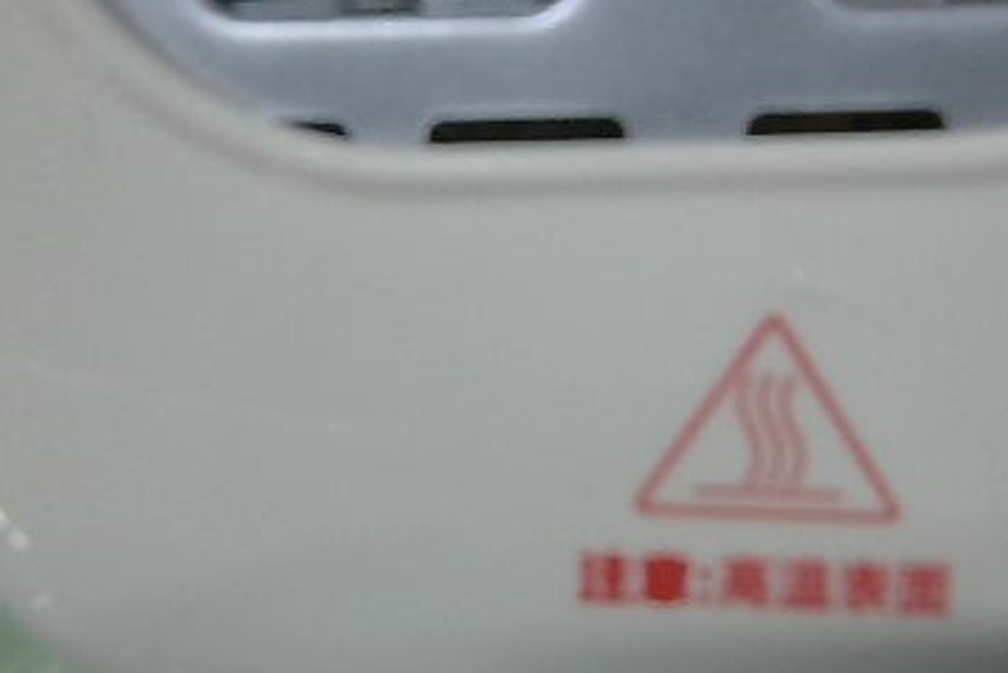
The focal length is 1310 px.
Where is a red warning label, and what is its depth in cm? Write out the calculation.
Pixel: (770, 446)
Opposite edges: (768, 520), (775, 318)
Apparent size = sqrt((775 - 768)^2 + (520 - 318)^2) = 202 px
Real size: about 1.4 cm
Distance from the camera = focal length * real size / apparent size = 1310 * 1.4 / 202 = 9.1 cm
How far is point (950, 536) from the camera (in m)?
0.089
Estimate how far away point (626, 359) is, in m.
0.087
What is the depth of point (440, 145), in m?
0.089
